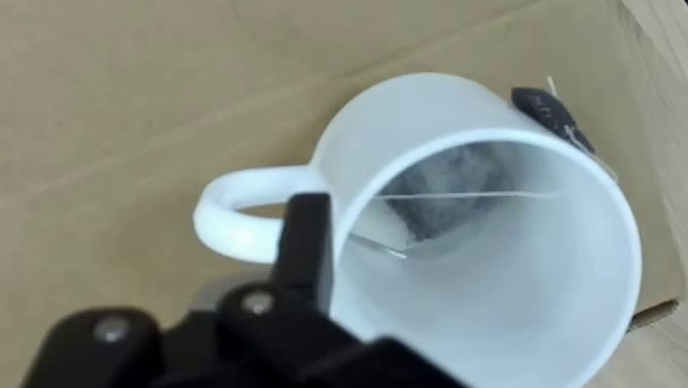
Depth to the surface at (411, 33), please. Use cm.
26.7
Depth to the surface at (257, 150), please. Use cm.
27.4
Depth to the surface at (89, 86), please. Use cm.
26.2
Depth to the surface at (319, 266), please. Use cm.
13.0
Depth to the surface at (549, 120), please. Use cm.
27.7
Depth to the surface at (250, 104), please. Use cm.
26.9
